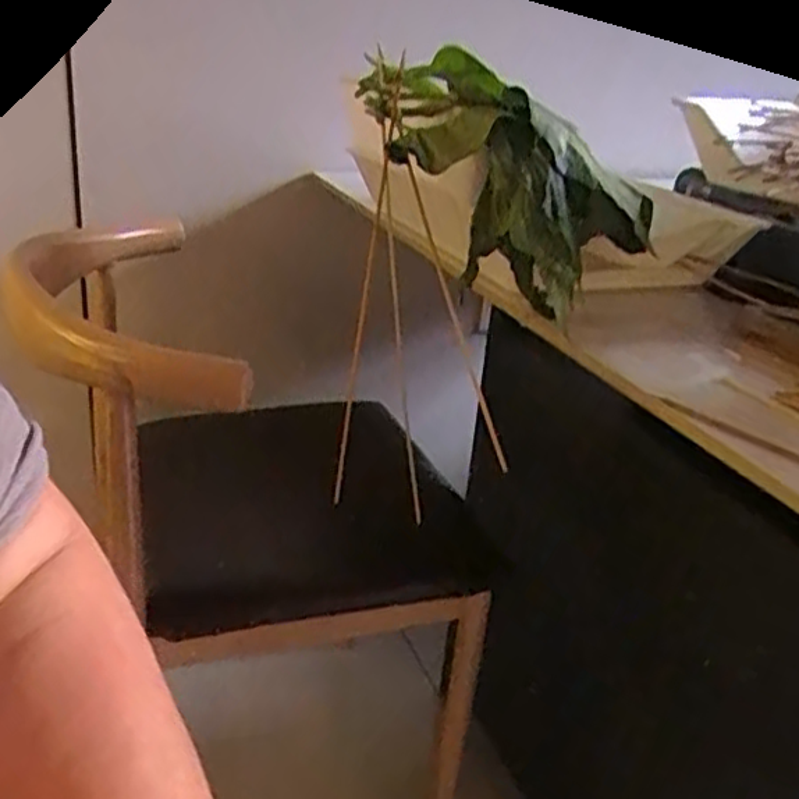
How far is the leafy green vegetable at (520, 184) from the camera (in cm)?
61.5
